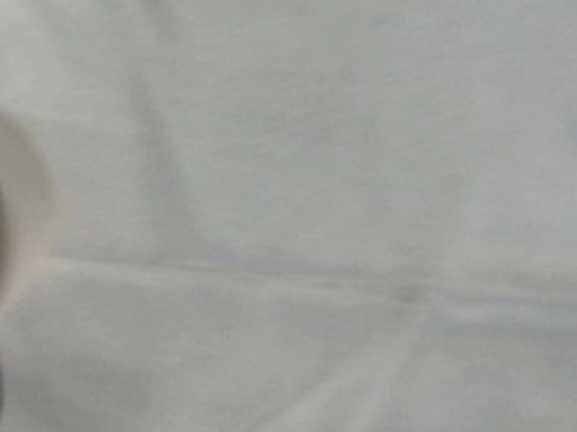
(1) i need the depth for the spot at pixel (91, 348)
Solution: About 316 millimetres from the camera.
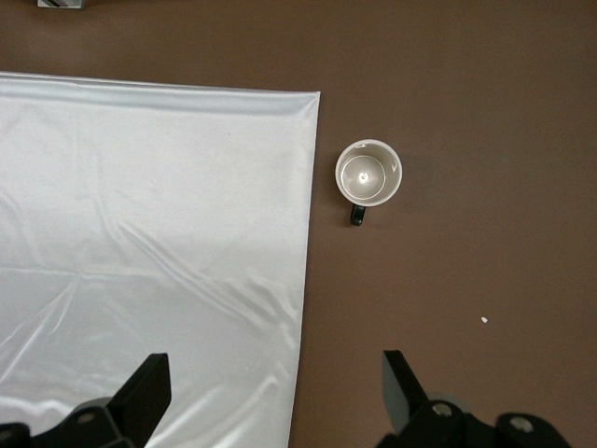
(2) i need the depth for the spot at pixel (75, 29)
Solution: About 636 millimetres from the camera.
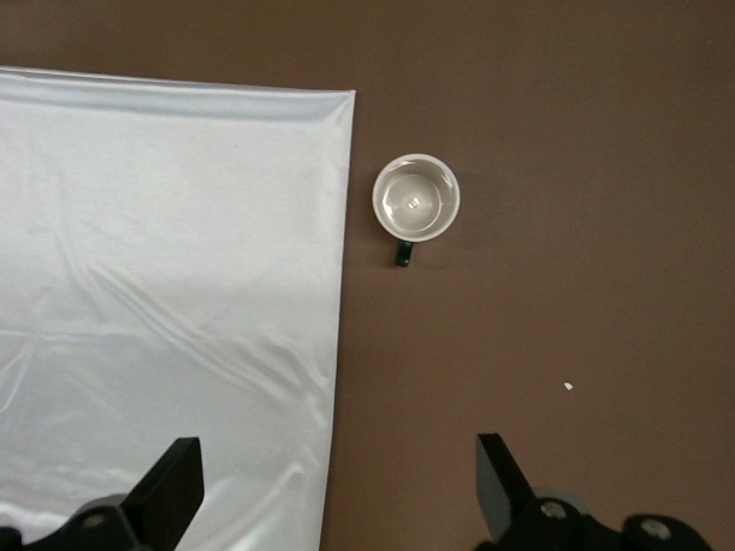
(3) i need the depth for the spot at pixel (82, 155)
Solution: About 569 millimetres from the camera.
